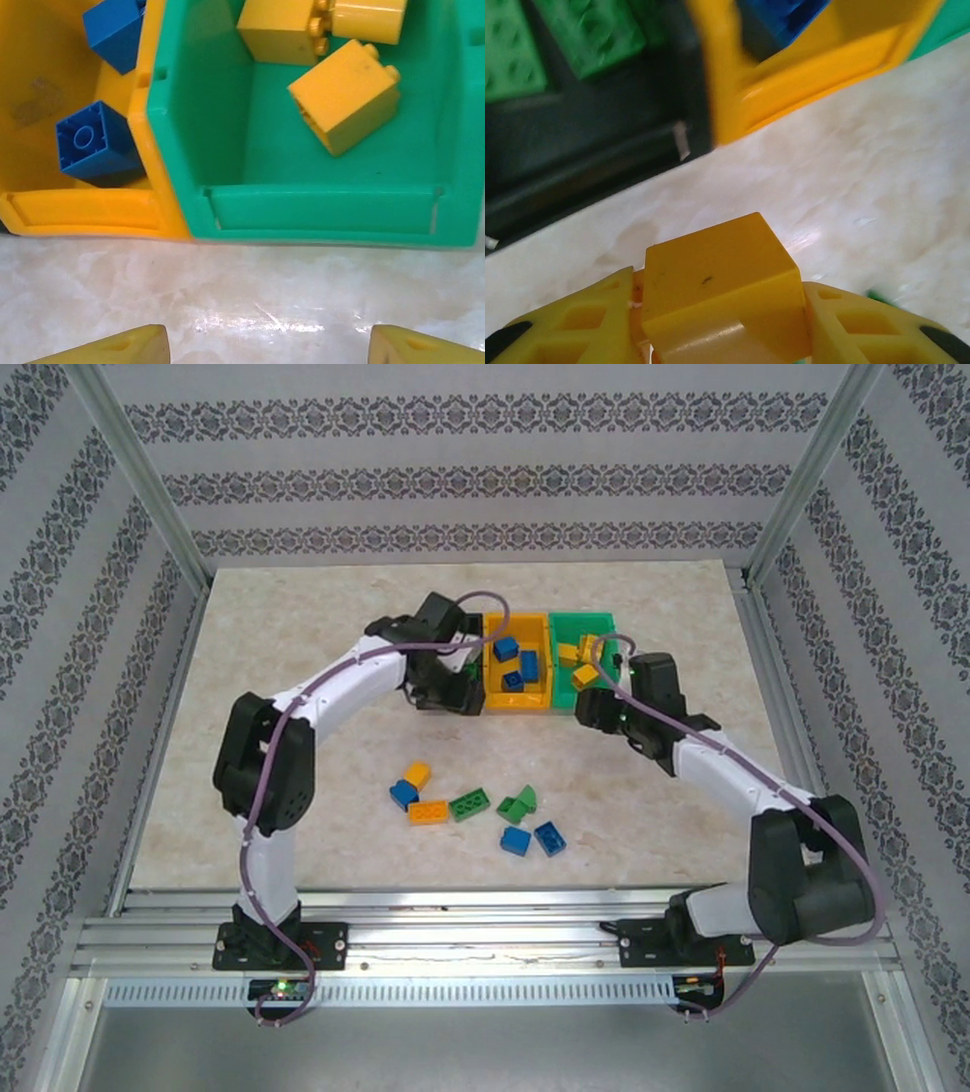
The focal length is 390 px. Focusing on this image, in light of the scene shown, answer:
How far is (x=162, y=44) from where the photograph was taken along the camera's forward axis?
163 mm

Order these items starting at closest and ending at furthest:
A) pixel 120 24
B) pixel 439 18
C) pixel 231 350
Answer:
pixel 439 18 < pixel 231 350 < pixel 120 24

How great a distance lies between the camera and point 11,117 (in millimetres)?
227

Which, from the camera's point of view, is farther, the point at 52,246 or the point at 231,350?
the point at 52,246

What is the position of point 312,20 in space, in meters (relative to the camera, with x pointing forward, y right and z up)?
(0.197, 0.035, 0.081)

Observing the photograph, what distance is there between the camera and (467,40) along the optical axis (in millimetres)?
116

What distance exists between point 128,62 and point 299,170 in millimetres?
145

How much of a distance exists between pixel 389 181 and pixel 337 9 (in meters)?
0.085

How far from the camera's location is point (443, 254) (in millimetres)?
170

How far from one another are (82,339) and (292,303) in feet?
0.424

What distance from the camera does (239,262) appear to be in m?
0.207

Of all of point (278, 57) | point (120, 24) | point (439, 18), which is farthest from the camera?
point (120, 24)

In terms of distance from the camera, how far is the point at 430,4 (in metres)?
0.182

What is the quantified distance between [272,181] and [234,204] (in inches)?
1.84

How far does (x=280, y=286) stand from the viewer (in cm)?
19.5

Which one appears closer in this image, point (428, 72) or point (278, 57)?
point (428, 72)

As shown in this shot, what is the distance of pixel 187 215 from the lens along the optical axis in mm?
177

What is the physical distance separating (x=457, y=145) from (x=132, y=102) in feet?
0.399

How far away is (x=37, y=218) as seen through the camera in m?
0.221

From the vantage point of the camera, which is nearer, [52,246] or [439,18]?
[439,18]

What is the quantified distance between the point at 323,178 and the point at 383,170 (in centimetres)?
3.0

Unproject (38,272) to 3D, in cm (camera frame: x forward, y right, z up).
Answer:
(26.1, -13.3, -6.0)

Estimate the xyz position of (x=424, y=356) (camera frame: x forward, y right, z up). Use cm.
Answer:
(7.0, 3.4, -3.3)
